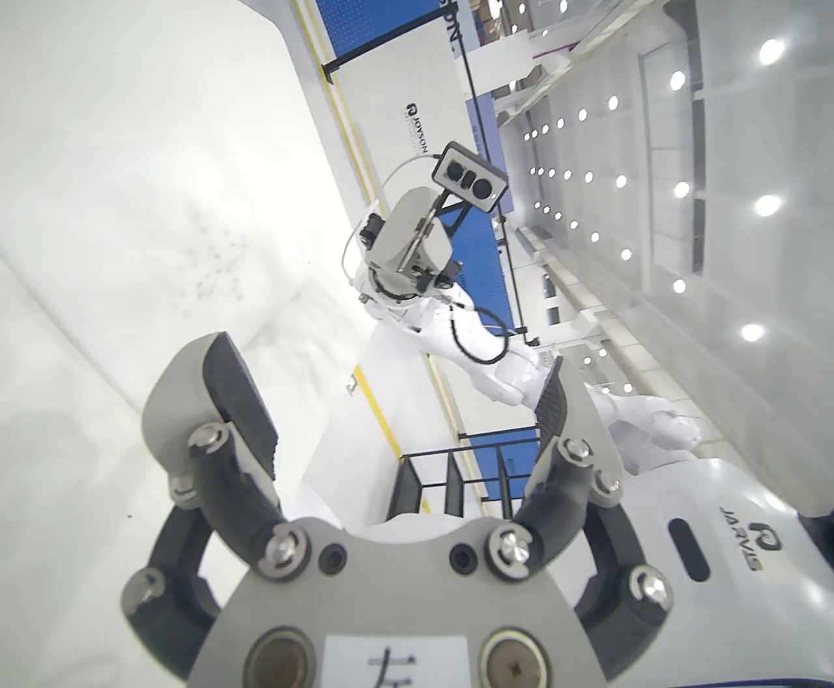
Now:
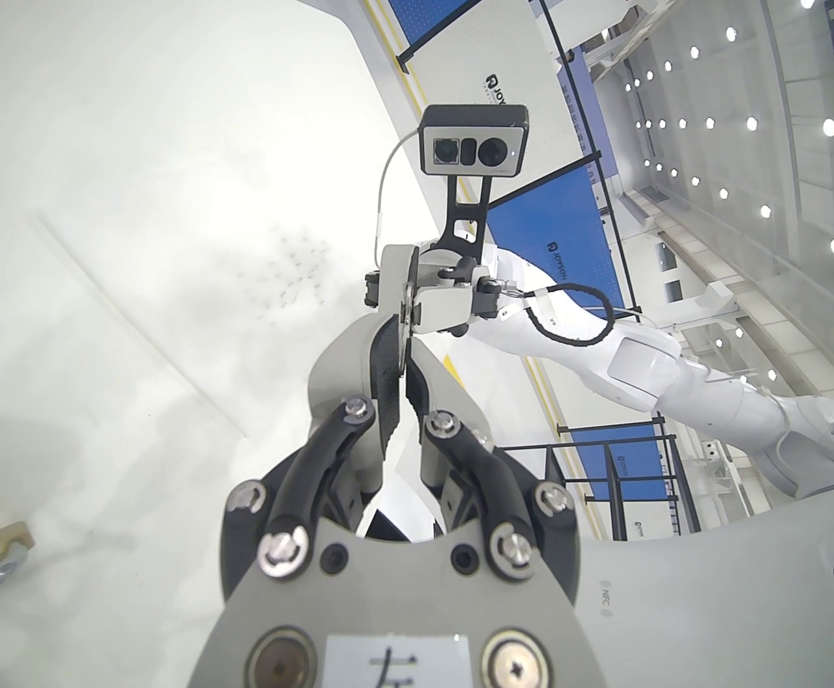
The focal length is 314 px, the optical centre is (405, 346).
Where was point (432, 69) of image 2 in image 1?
[355, 84]
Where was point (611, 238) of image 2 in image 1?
[505, 266]
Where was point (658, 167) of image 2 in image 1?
[546, 209]
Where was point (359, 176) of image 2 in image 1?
[283, 178]
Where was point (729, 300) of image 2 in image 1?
[595, 325]
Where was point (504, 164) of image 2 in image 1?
moved
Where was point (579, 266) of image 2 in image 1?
[479, 289]
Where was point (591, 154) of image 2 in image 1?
hidden
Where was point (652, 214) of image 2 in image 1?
[539, 249]
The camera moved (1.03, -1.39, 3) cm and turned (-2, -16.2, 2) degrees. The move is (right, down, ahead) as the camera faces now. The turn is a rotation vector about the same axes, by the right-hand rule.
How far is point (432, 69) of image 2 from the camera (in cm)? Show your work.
Match in image 1: (355, 84)
Lens distortion: too large to triangulate
Estimated depth ≈ 252.1 cm
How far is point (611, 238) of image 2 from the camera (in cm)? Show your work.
Match in image 1: (505, 266)
Lens distortion: small
Without the rotation = (505, 266) rotated by (2, 16.2, -2) degrees = (614, 236)
Disparity in x = 614 - 611 = 3 px, too small to triangulate
Estimated depth ≈ 280.4 cm
